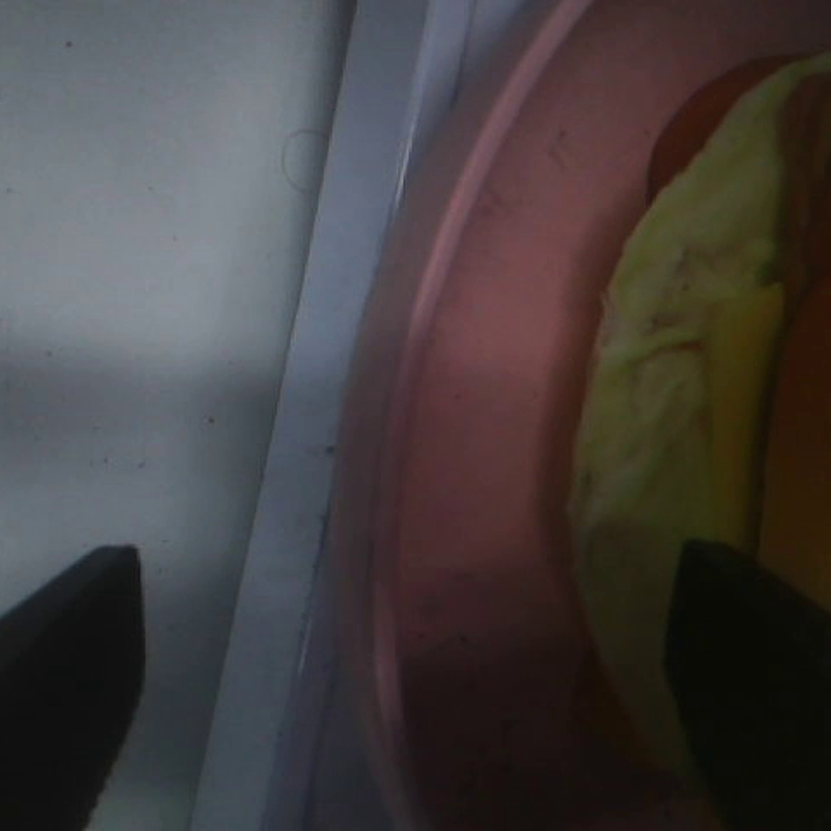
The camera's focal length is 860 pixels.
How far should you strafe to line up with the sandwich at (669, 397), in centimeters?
Should be 4.6 centimeters right.

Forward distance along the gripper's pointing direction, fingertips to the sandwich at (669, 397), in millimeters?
Roughly 38 millimeters.

